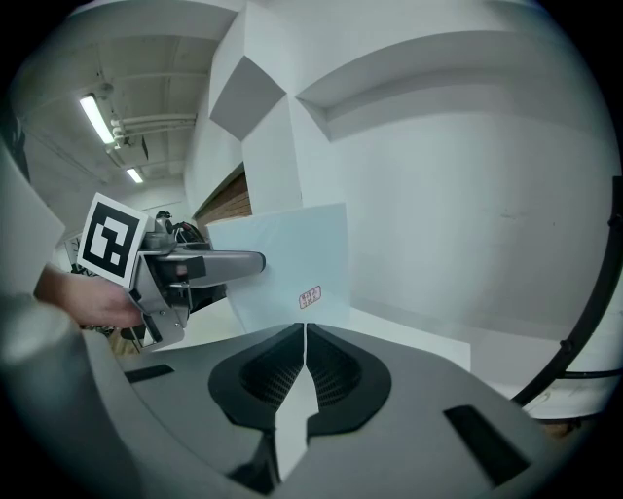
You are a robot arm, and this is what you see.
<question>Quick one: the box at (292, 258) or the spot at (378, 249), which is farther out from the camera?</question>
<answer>spot at (378, 249)</answer>
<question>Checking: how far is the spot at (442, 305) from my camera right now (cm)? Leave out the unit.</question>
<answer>40.0</answer>
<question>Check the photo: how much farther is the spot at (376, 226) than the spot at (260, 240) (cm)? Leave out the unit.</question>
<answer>33.6</answer>
